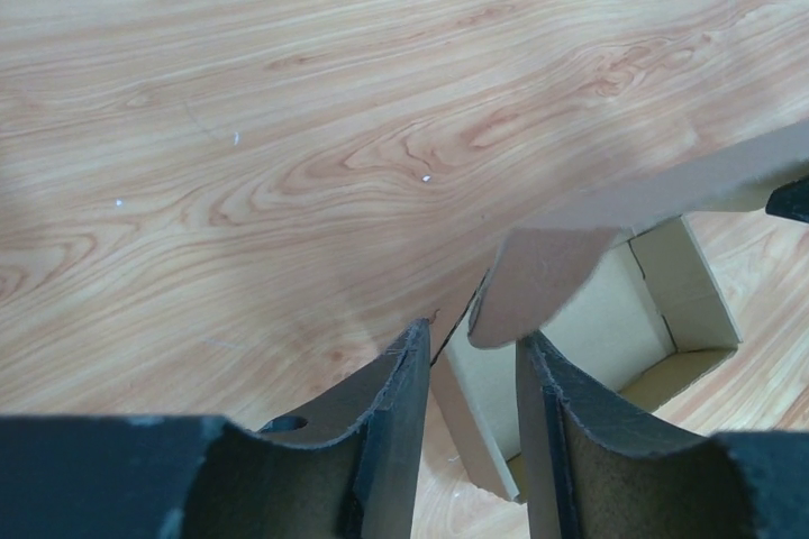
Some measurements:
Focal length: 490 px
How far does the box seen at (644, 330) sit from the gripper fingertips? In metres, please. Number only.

0.225

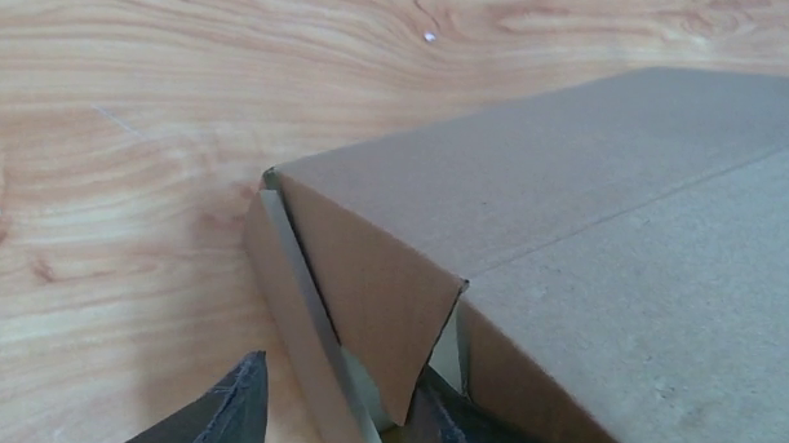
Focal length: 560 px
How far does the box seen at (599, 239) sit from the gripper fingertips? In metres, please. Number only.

0.072

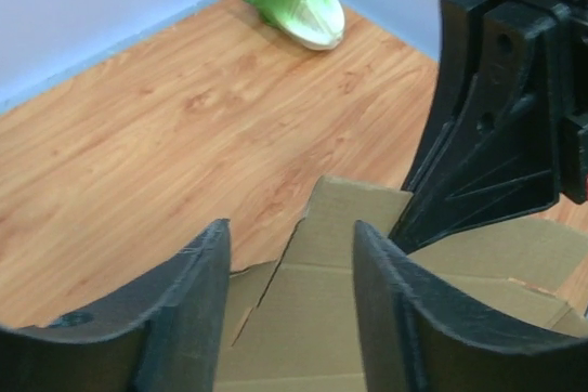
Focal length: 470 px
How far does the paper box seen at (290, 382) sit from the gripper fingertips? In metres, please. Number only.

0.153

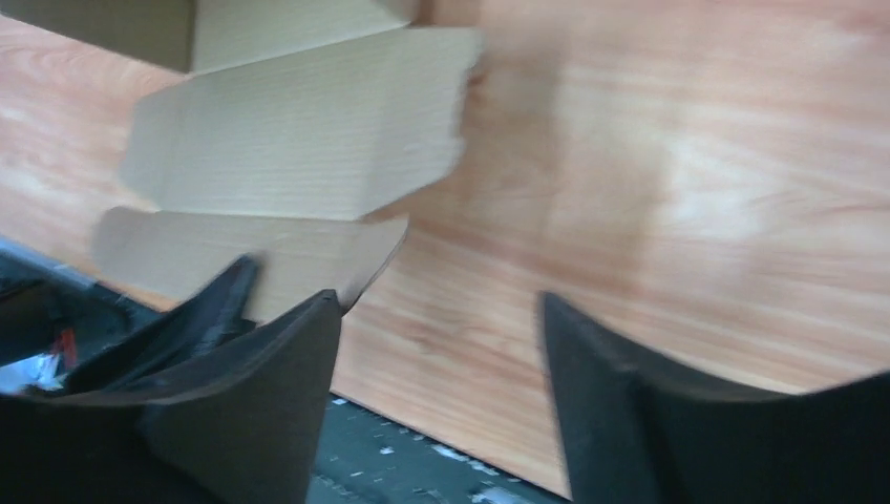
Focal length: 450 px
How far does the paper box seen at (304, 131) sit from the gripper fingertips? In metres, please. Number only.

0.160

